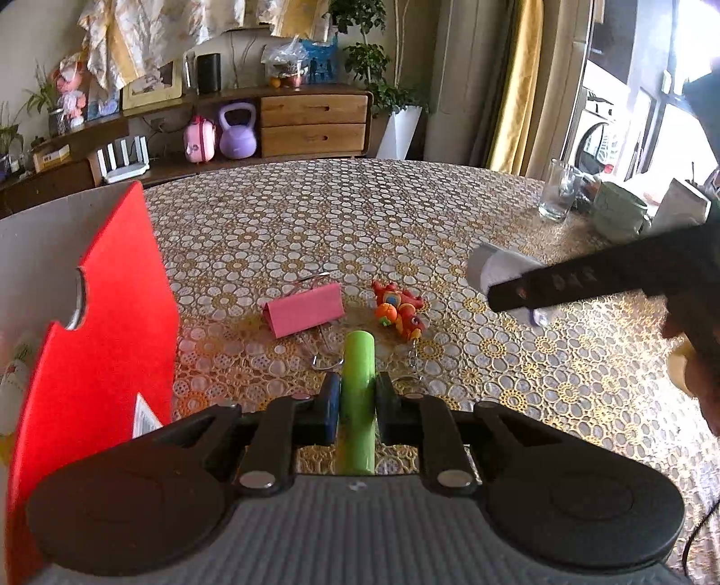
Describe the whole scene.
A gripper is over a table with a lacy patterned cover, with a green cylinder between its jaws and a few small items beyond it. A red box stands on the left, and part of another dark gripper or tool reaches in from the right. Behind the table are a wooden cabinet, potted plants and curtains.
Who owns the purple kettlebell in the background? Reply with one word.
Unknown
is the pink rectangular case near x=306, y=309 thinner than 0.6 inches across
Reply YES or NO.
NO
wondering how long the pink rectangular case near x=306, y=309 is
approx. 2.0 inches
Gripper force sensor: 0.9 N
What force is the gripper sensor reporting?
The gripper force sensor reports 0.9 N.
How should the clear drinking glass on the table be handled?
Gently, keeping it upright.
